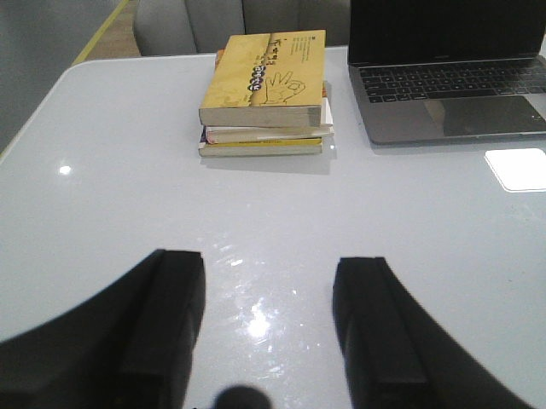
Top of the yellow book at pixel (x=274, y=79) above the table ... 7.0 cm
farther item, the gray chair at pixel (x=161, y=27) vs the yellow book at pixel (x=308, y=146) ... the gray chair
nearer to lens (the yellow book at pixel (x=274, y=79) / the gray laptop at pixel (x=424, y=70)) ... the yellow book
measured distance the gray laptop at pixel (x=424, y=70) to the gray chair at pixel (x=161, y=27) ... 53.6 cm
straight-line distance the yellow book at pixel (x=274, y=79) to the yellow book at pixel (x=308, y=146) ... 9.7 cm
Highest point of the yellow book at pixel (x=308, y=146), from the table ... 1.6 cm
